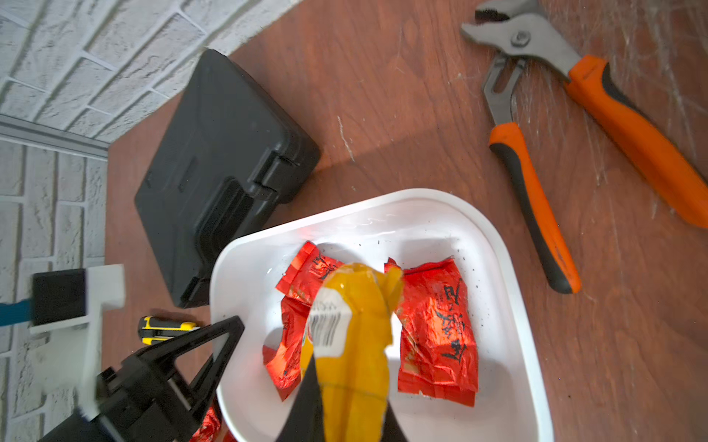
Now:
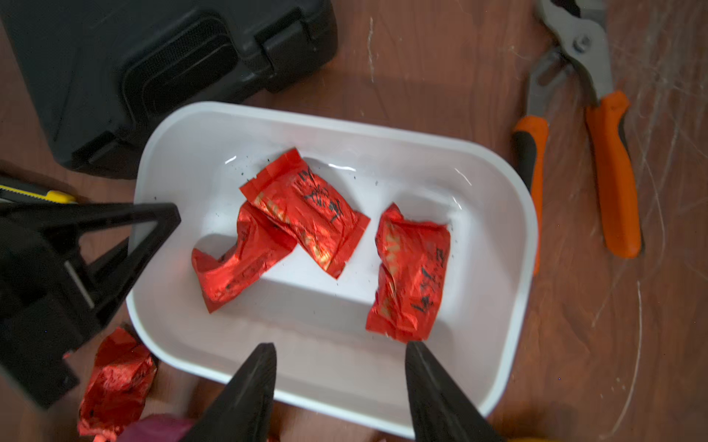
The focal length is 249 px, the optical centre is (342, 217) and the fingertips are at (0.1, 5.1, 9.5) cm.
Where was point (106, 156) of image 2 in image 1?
[198, 293]
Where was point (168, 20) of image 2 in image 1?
[209, 195]
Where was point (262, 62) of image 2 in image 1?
[266, 192]
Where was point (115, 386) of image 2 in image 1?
out of view
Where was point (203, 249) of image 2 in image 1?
[268, 344]
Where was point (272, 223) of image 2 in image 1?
[306, 307]
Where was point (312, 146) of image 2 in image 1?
[319, 234]
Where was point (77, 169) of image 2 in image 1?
[186, 307]
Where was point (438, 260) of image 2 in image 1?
[451, 299]
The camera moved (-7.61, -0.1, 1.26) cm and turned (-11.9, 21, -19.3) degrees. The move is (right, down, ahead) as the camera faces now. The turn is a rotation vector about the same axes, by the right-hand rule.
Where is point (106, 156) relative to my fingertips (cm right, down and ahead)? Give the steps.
Match in image 1: (198, 293)
Lens distortion: small
Corrected for the turn = (198, 293) rotated by (11.9, -21, 19.3) degrees = (26, 169)
Parallax in x = 26 - 106 = -80 px
Pixels from centre = 26 - 342 = -316 px
Depth = (focal length · move right - pixels from centre · move ahead) / parallax = (249 · (-7.61) - (-316) · 1.26) / (-80) = (-1894.89 - (-398.16)) / (-80) = -1496.73 / (-80) = 18.7 cm
Right of the camera ≈ -17.8 cm
Down from the camera ≈ -4.3 cm
From the fingertips = (right, down, depth) - fingertips = (-17.8, -4.3, 18.7) - (0.1, 5.1, 9.5) = (-17.9, -9.4, 9.2) cm
If I closed now, would that point be between the fingertips? no
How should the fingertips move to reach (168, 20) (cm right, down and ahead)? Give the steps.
Match in image 1: (209, 195)
Lens distortion: small
Corrected for the turn = (209, 195) rotated by (11.9, -21, 19.3) degrees = (73, 41)
Parallax in x = 73 - 168 = -95 px
Pixels from centre = 73 - 342 = -269 px
Depth = (focal length · move right - pixels from centre · move ahead) / parallax = (249 · (-7.61) - (-269) · 1.26) / (-95) = (-1894.89 - (-338.94)) / (-95) = -1555.95 / (-95) = 16.4 cm
Right of the camera ≈ -11.5 cm
Down from the camera ≈ -12.2 cm
From the fingertips = (right, down, depth) - fingertips = (-11.5, -12.2, 16.4) - (0.1, 5.1, 9.5) = (-11.6, -17.3, 6.9) cm
If I closed now, would that point be between the fingertips? no
